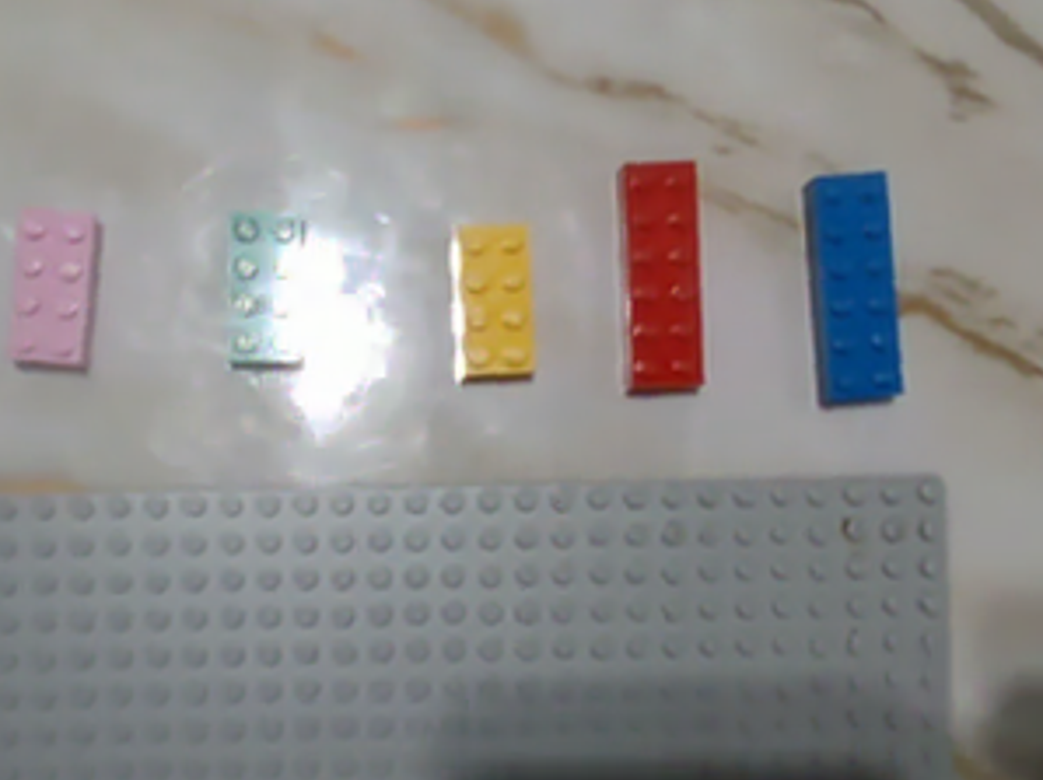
**What is the true length of the blue brick located at <845, 197>, not its size in pixels? Answer in millimetres. No need to be exact.**
48

**Find the real distance, not the image one, between the blue brick located at <845, 197> and the yellow block located at <495, 309>. Answer in millimetres. No need to be exact.**
79

**distance camera the blue brick located at <845, 197>
Answer in millimetres. No need to be exact.**
339

**I'd like to know the width of the blue brick located at <845, 197>. Answer in millimetres. No need to be exact.**
18

